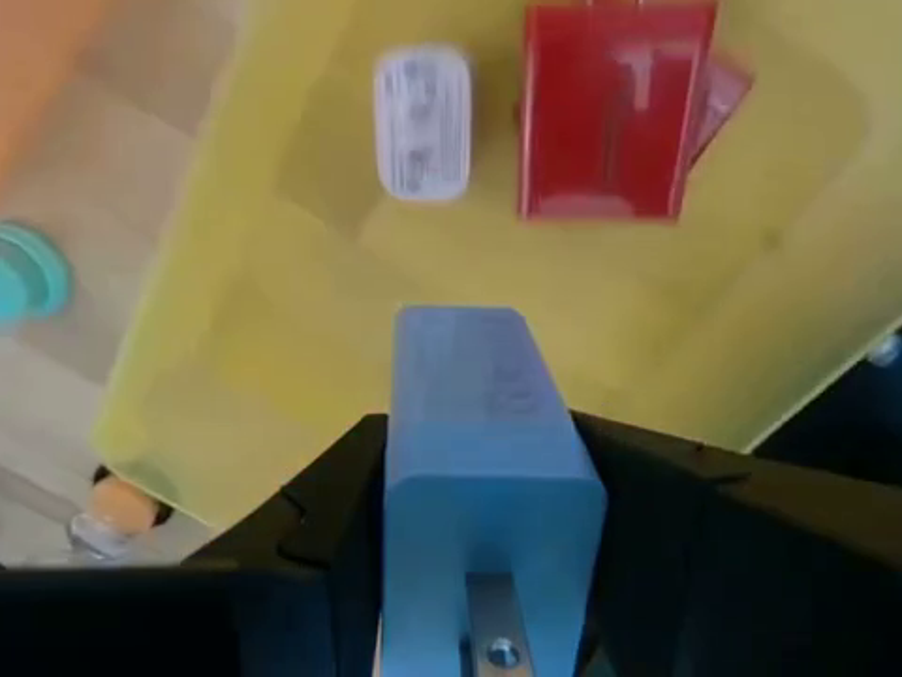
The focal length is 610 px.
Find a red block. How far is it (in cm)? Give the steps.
Pixel: (615, 55)
Opposite edges: (523, 108), (701, 113)
Apparent span = √((701 − 523)² + (113 − 108)²) = 178 px
Real span ≈ 4.7 cm
Distance = focal length × real span / apparent span = 610 × 4.7 / 178 = 16.1 cm
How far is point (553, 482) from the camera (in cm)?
7.5
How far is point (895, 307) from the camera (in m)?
0.22
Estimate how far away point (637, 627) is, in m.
0.07
